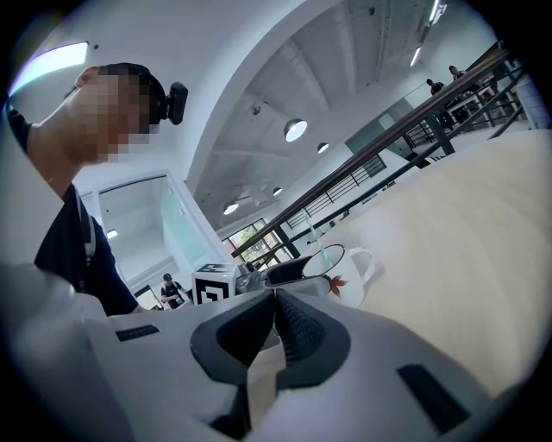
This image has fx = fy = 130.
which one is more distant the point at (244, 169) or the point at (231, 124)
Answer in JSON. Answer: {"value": "point at (244, 169)"}
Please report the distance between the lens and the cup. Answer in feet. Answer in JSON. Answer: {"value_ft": 0.5}
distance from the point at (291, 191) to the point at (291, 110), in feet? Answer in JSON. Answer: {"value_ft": 13.0}
